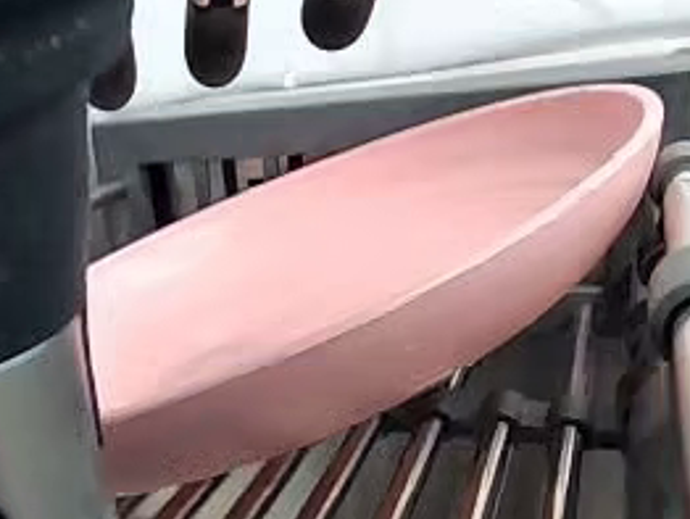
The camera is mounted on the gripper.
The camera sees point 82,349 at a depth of six centimetres.
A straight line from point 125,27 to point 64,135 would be one centimetre long.
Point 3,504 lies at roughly five centimetres from the camera.
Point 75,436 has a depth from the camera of six centimetres.
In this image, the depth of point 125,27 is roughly six centimetres.
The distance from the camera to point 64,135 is five centimetres.
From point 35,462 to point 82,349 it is one centimetre.
